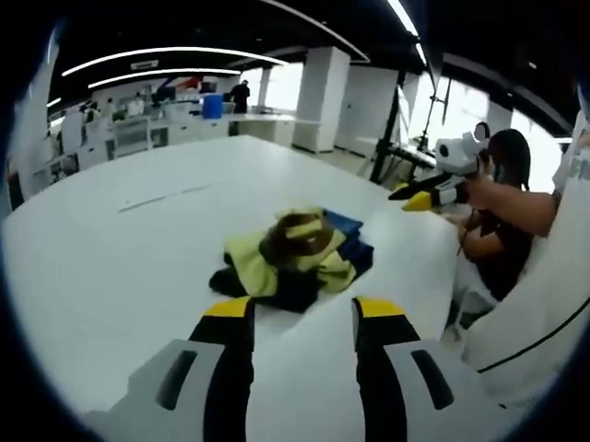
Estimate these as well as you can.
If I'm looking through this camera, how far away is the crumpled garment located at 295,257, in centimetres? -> It's roughly 22.3 centimetres from the lens.
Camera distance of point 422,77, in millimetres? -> Approximately 2866 millimetres.
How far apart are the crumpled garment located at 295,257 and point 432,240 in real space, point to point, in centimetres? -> Approximately 35.7 centimetres.
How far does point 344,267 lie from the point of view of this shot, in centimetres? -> 25.5 centimetres from the camera.
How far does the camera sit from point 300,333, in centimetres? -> It's about 18.6 centimetres away.
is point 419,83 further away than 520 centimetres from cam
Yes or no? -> No.
